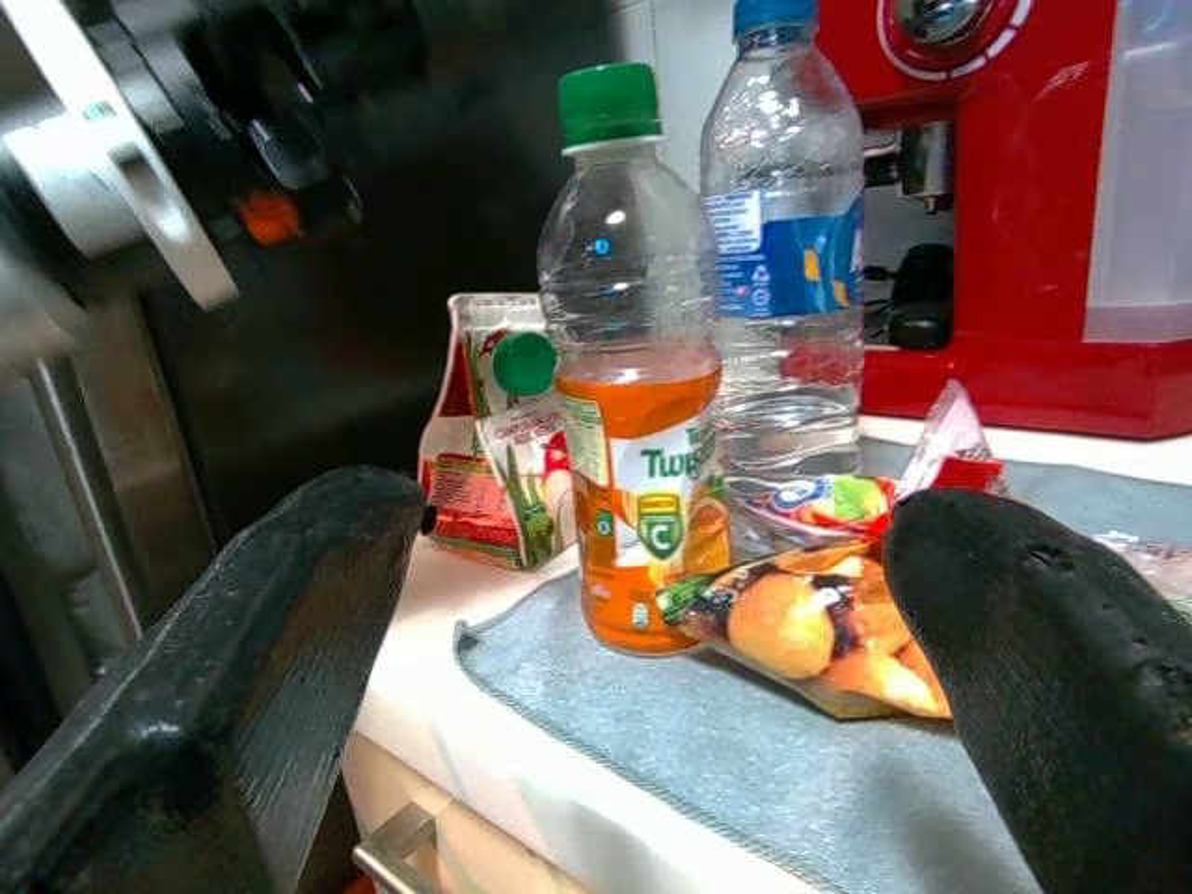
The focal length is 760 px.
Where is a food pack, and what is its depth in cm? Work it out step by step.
Position in the image: (494, 474)
Edges: (480, 295), (502, 564)
Apparent size = sqrt((502 - 480)**2 + (564 - 295)**2) = 270 px
Actual size ~ 11.6 cm
Distance from the camera = focal length * actual size / apparent size = 760 * 11.6 / 270 = 32.7 cm
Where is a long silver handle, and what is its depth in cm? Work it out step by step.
Position in the image: (406, 829)
Edges: (354, 850), (419, 848)
Apparent size = sqrt((419 - 354)**2 + (850 - 848)**2) = 65 px
Actual size ~ 2.5 cm
Distance from the camera = focal length * actual size / apparent size = 760 * 2.5 / 65 = 29.2 cm
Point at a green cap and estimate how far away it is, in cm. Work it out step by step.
Position in the image: (606, 101)
Edges: (559, 110), (657, 96)
Apparent size = sqrt((657 - 559)**2 + (110 - 96)**2) = 99 px
Actual size ~ 3.0 cm
Distance from the camera = focal length * actual size / apparent size = 760 * 3.0 / 99 = 23.0 cm
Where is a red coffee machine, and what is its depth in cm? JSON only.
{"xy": [1029, 120], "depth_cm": 38.1}
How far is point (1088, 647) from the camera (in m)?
0.064
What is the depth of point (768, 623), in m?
0.205
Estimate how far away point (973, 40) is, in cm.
38.6
